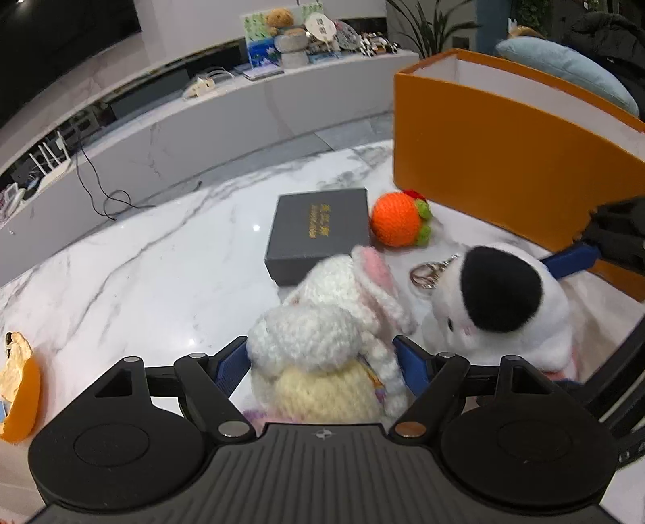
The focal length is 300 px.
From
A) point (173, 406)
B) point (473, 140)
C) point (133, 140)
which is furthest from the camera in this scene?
point (133, 140)

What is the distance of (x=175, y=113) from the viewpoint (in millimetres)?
909

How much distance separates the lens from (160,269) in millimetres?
251

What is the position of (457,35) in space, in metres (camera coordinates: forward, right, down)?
(1.335, 0.856, -1.494)

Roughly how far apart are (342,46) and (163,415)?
58.78 inches

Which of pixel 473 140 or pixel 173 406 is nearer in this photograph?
pixel 173 406

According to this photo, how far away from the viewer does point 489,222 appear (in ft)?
0.765

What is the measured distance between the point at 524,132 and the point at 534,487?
0.207m

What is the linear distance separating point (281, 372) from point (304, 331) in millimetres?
23

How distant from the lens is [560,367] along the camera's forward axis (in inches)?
4.21

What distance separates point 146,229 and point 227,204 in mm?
102

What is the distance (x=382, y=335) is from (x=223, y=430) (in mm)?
88

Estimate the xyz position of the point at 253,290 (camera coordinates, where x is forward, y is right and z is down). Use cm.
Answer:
(22.3, -5.3, 1.6)

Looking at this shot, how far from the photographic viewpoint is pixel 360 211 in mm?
216

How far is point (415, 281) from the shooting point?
210 mm

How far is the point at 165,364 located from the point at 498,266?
0.708 ft

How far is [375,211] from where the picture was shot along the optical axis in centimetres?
22.0

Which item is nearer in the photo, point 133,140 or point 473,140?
point 473,140

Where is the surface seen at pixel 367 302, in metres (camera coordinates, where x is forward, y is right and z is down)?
(0.134, 0.020, 0.015)

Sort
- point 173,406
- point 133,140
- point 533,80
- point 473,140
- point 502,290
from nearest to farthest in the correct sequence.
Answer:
point 502,290
point 173,406
point 473,140
point 533,80
point 133,140

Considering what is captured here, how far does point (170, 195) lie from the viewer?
1066 mm

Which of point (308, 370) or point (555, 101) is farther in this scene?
point (555, 101)

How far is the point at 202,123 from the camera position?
988mm
